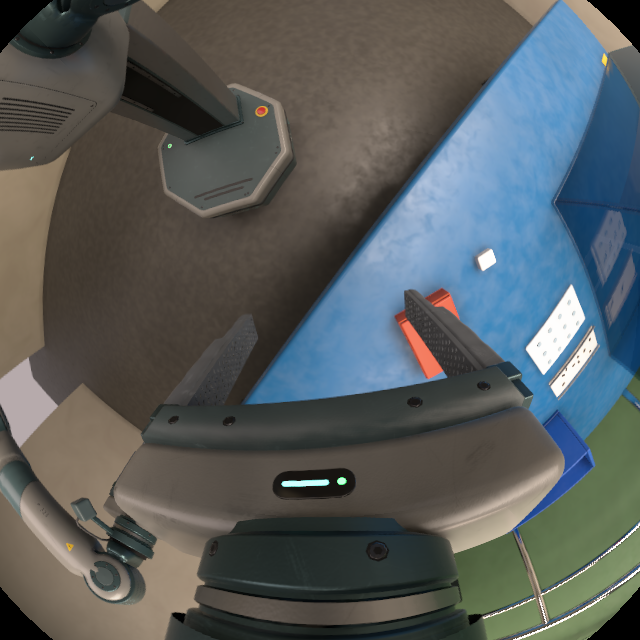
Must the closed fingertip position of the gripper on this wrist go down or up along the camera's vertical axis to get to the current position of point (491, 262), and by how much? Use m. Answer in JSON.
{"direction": "up", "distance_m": 0.106}

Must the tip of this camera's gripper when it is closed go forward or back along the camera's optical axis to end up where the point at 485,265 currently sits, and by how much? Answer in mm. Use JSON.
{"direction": "forward", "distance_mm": 189}

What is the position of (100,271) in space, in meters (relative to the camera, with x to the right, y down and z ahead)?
(-1.455, -0.321, 1.195)

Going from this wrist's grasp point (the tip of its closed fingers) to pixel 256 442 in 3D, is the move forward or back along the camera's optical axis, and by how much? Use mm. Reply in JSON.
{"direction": "back", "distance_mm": 144}

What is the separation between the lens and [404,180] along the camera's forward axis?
3.277 feet

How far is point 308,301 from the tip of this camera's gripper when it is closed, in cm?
104.5

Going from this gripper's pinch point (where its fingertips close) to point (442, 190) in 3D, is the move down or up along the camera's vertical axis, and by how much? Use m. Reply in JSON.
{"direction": "up", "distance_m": 0.225}

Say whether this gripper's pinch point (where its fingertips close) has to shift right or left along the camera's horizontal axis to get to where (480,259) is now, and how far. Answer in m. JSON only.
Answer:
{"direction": "right", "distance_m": 0.292}

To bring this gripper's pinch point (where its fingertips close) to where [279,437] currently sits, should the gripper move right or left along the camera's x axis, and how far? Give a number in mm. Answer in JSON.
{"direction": "left", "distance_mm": 19}

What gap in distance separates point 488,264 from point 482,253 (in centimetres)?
2.4

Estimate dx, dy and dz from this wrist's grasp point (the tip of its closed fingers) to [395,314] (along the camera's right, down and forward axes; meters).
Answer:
(0.136, -0.006, 0.253)

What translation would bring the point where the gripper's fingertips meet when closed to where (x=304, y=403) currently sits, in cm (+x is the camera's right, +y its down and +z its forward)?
(-1.2, 3.1, -13.1)

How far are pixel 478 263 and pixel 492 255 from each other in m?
0.035

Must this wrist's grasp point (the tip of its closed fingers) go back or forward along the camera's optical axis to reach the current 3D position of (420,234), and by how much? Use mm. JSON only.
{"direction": "forward", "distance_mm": 193}

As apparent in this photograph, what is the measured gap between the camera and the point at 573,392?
553mm

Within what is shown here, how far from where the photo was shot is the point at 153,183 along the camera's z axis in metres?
1.003

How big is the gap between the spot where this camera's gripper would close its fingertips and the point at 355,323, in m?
0.270

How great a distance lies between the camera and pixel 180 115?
504mm

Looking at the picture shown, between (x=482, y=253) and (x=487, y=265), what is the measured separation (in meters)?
0.025

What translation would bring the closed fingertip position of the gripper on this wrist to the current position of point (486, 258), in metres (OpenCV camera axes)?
(0.307, -0.112, 0.184)
